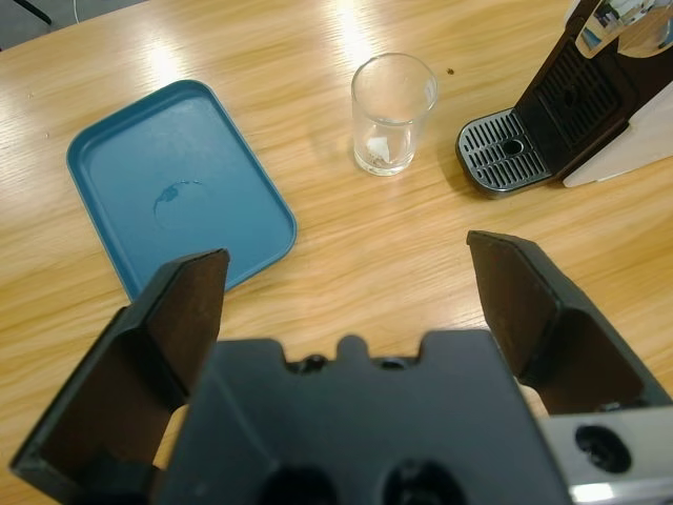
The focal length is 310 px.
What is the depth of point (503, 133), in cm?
31.4
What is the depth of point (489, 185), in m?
0.301
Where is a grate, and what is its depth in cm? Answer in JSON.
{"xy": [501, 160], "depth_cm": 30.7}
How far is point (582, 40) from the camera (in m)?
0.197
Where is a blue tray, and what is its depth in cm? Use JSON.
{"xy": [171, 183], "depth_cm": 32.7}
